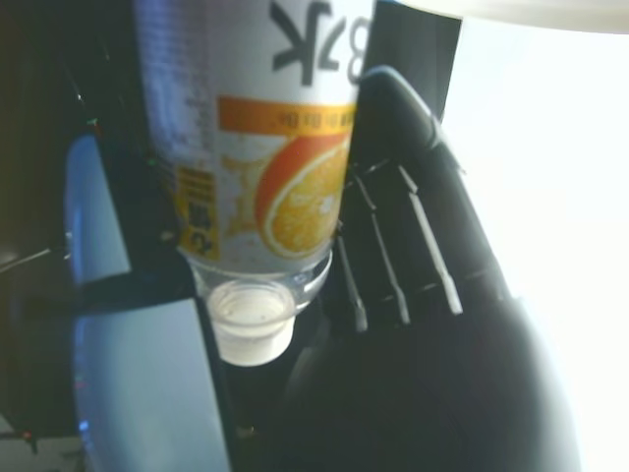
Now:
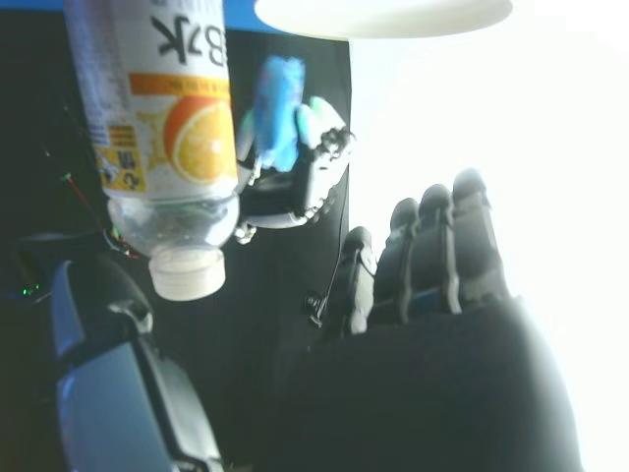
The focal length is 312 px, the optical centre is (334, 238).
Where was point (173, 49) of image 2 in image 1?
[296, 61]
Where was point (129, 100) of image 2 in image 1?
[213, 137]
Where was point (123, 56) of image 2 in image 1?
[213, 66]
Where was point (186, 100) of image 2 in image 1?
[299, 144]
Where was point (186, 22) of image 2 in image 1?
[326, 14]
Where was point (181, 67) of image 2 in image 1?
[302, 91]
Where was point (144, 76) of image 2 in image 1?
[243, 103]
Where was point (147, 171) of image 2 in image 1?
[225, 237]
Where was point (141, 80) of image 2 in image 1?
[235, 109]
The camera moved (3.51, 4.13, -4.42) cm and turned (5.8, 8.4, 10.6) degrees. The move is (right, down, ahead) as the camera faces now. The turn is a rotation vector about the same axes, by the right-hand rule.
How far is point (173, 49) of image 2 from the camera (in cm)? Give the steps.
Match in image 1: (296, 61)
Lens distortion: too large to triangulate
Depth by eye ≈ 11.0 cm
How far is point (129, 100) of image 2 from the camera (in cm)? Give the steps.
Match in image 1: (213, 137)
Lens distortion: too large to triangulate
Depth by eye ≈ 11.1 cm
